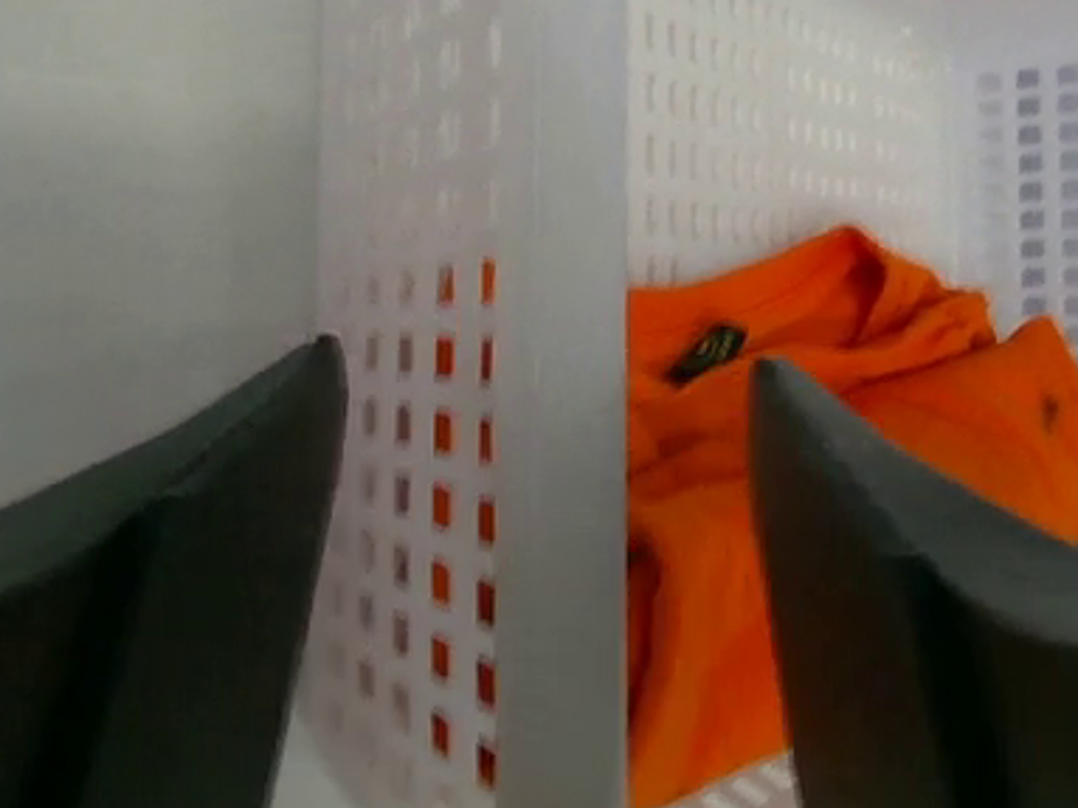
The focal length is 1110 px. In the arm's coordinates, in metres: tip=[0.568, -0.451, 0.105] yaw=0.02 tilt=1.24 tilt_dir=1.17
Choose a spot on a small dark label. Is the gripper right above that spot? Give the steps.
Small dark label: at (719, 342)
Going straight down, the gripper lands at: (416, 378)
Offset right in the image ~ 0.114 m
Offset up in the image ~ 0.013 m
Image right, in the arm's axes = (cos(yaw), sin(yaw)) = (cos(0.02), sin(0.02)) = (1.000, 0.020)
Image up, in the arm's axes = (-sin(yaw), cos(yaw)) = (-0.020, 1.000)
Move = offset right * image right + offset up * image up = 0.114 * (1.000, 0.020) + 0.013 * (-0.020, 1.000) = (0.114, 0.015) m
New position = tip + move = (0.568, -0.451) + (0.114, 0.015) = (0.682, -0.436) m
Length of the move = sqrt(0.114**2 + 0.015**2) = 0.115 m
Lined up (within 0.02 m)? 0.115 >= 0.02, so no
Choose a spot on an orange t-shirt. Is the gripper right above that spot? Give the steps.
Orange t-shirt: at (1000, 418)
Going straight down, the gripper lands at: (416, 378)
Offset right in the image ~ 0.209 m
Offset up in the image ~ -0.004 m
Image right, in the arm's axes = (cos(yaw), sin(yaw)) = (cos(0.02), sin(0.02)) = (1.000, 0.020)
Image up, in the arm's axes = (-sin(yaw), cos(yaw)) = (-0.020, 1.000)
Move = offset right * image right + offset up * image up = 0.209 * (1.000, 0.020) + (-0.004) * (-0.020, 1.000) = (0.209, 0.000) m
New position = tip + move = (0.568, -0.451) + (0.209, 0.000) = (0.777, -0.451) m
Length of the move = sqrt(0.209**2 + 0.000**2) = 0.209 m
Lined up (within 0.02 m)? 0.209 >= 0.02, so no
